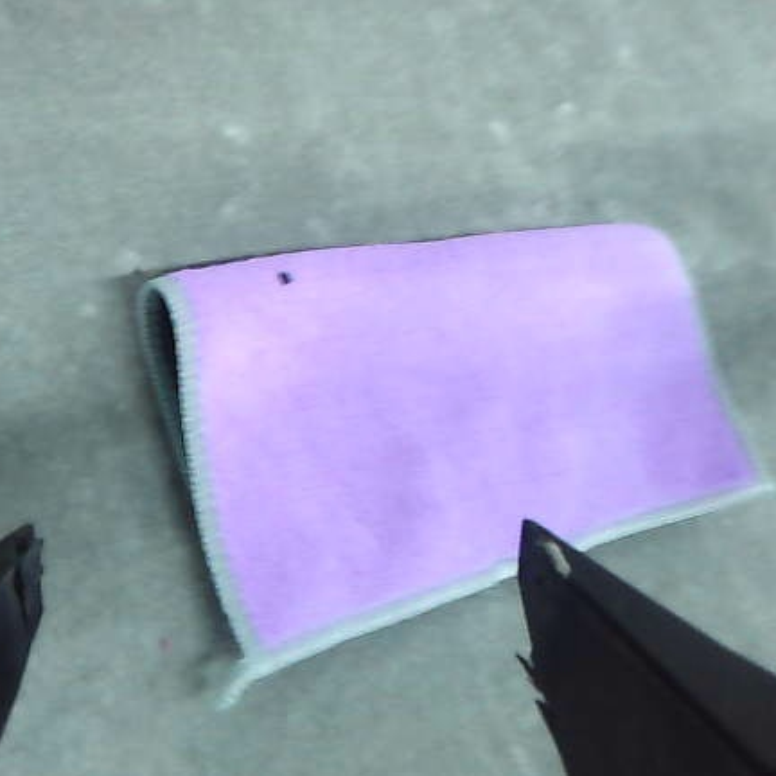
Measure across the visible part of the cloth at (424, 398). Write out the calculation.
Physical span ≈ 12.4 cm
Opposite edges: (368, 247), (492, 580)
Span in the image = √((492 - 368)² + (580 - 247)²) = 355 px
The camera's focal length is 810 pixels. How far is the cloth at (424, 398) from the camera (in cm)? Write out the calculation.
Distance = focal length · physical span / span in the image = 810 · 12.4 / 355 = 28.3 cm
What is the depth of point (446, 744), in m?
0.261
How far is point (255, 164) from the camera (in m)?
0.297
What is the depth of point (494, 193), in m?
0.348
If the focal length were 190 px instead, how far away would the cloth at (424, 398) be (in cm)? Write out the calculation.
Distance = focal length · physical span / span in the image = 190 · 12.4 / 355 = 6.6 cm
